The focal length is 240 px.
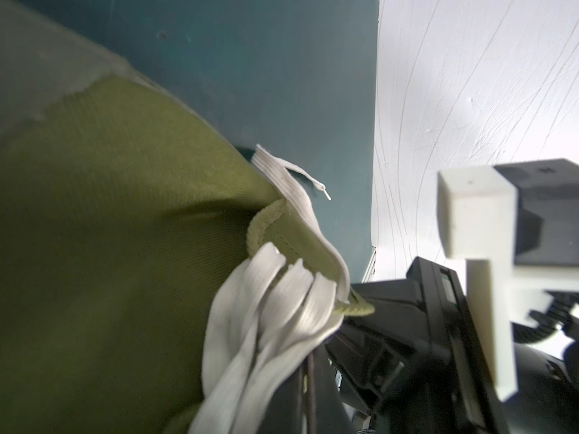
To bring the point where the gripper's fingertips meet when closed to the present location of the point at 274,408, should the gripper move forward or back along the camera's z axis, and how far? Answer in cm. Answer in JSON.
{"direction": "back", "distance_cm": 3.1}

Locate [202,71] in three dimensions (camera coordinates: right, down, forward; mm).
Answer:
(-41, -65, 117)

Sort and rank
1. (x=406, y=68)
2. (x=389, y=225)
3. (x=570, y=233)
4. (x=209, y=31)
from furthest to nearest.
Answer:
(x=389, y=225), (x=406, y=68), (x=209, y=31), (x=570, y=233)

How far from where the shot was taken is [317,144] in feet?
0.768

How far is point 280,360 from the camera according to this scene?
0.272 feet

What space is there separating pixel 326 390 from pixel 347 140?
29.2cm

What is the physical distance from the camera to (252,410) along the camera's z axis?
8.0cm

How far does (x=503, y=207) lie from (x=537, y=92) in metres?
0.461

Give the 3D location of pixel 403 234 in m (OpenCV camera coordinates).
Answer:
(0.275, 0.038, 0.570)

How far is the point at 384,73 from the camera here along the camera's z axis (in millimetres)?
453

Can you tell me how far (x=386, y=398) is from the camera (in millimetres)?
125

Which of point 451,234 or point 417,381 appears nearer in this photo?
point 451,234

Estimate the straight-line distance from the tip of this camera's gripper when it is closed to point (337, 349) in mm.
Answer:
60

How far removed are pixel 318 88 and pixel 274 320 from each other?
19.5cm

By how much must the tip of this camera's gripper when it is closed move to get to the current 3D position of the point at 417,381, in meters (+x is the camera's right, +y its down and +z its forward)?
(0.058, 0.028, 0.022)

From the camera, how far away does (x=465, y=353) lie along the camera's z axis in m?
0.111

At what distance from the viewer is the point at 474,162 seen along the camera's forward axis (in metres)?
0.439

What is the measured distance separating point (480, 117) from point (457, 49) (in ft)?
0.379

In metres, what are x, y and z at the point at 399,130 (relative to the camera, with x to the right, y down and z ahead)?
(0.227, -0.166, 0.483)

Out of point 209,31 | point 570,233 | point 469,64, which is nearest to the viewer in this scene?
point 570,233

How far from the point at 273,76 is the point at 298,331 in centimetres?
14.4

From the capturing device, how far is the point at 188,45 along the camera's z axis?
0.110m

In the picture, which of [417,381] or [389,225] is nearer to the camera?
[417,381]

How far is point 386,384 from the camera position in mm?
124

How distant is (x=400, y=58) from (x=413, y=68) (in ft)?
0.101

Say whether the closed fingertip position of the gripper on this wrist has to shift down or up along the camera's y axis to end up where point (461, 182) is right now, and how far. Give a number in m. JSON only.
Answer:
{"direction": "up", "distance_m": 0.060}

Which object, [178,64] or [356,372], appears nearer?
[178,64]
